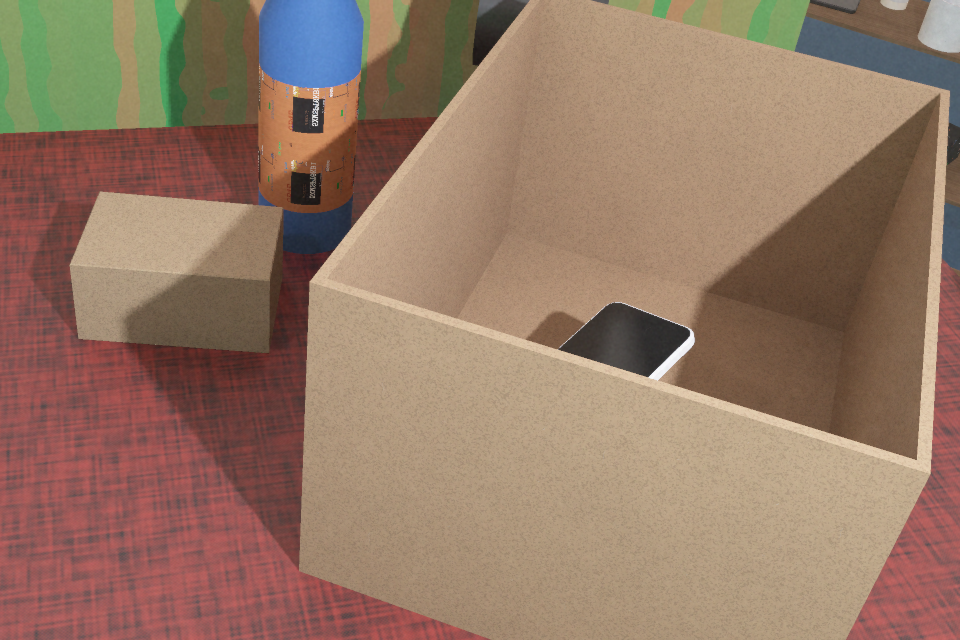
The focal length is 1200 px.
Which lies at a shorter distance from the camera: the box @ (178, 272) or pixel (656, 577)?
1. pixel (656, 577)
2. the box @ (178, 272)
1
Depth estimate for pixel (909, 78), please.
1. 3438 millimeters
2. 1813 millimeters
1
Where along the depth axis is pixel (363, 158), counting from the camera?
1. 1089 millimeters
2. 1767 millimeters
1
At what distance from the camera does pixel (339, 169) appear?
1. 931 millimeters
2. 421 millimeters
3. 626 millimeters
1
